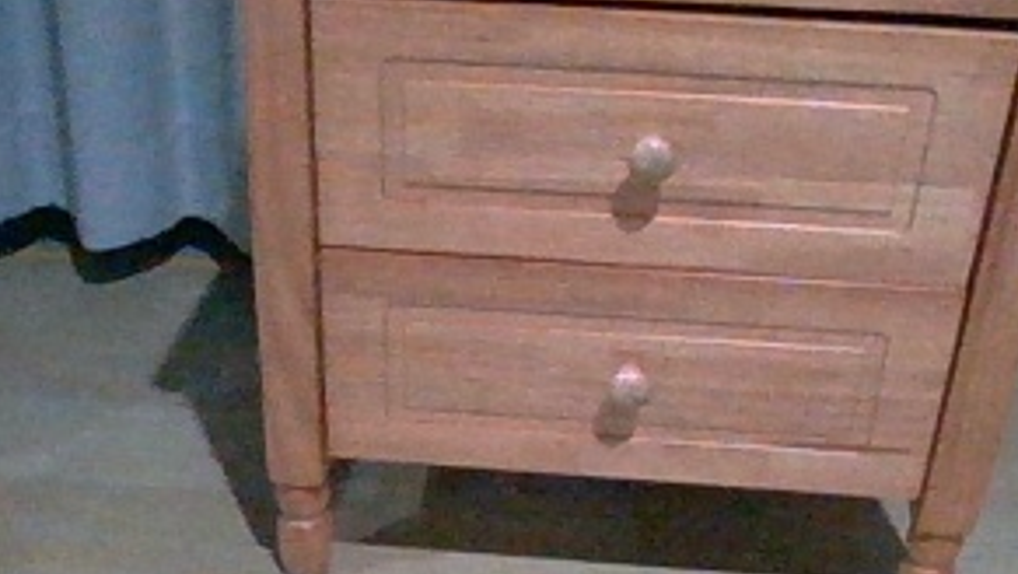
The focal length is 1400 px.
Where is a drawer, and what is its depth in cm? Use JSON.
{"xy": [743, 145], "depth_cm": 73.1}
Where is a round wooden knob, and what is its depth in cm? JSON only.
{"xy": [648, 162], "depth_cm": 73.9}
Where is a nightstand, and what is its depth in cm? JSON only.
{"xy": [673, 61], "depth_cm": 71.6}
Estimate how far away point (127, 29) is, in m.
1.118
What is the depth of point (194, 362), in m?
1.198
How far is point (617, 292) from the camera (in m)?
0.781
